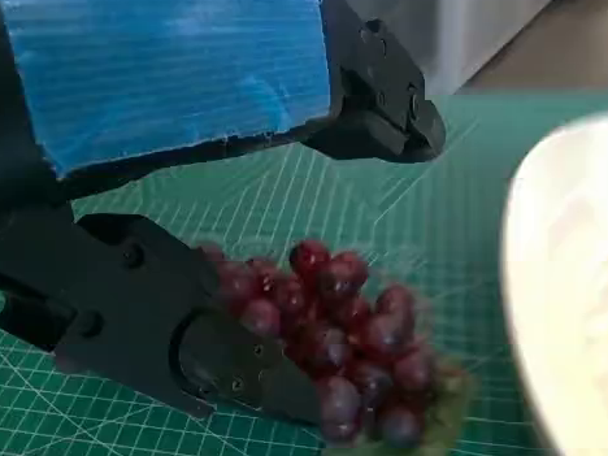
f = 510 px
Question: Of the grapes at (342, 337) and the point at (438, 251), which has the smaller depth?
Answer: The grapes at (342, 337).

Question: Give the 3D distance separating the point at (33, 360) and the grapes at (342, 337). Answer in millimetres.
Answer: 164 mm.

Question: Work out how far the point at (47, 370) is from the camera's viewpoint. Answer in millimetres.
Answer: 250 mm.

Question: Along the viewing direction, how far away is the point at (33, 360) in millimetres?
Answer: 256 mm.

